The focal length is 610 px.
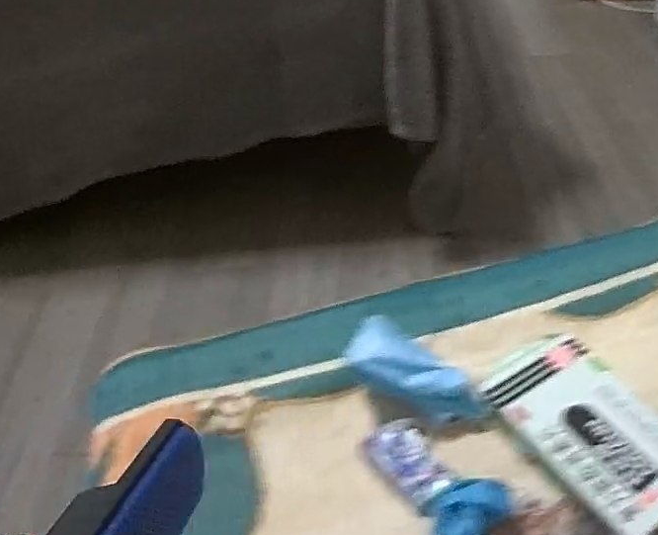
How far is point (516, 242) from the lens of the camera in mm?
772

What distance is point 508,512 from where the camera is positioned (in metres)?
0.275

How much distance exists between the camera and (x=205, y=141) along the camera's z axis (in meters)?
0.815

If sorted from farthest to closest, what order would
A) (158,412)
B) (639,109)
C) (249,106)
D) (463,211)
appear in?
1. (639,109)
2. (463,211)
3. (249,106)
4. (158,412)

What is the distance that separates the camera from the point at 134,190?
1.059 meters

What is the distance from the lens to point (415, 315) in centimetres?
39.6

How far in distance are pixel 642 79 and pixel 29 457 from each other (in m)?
1.218

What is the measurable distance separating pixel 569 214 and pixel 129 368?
0.622 meters

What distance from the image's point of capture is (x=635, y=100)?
0.986 metres

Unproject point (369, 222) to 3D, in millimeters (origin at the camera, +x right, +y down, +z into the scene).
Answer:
(56, -64, 863)

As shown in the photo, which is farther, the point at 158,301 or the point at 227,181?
the point at 227,181

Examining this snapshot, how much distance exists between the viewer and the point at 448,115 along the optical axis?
74.1 cm

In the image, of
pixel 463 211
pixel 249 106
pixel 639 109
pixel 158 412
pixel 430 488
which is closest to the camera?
pixel 430 488

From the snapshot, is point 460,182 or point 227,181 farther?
point 227,181

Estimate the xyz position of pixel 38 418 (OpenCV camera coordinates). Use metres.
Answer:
(-0.387, 0.193, 0.714)

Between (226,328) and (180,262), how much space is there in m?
0.169

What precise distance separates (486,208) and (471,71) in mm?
195

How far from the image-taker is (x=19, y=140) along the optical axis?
33.37 inches

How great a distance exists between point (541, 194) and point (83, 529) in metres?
0.842

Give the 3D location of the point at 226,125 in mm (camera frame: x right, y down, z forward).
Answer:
(-141, -187, 794)

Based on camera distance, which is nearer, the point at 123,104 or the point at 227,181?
the point at 123,104

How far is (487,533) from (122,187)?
961 millimetres

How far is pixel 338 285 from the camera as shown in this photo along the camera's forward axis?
0.779 meters
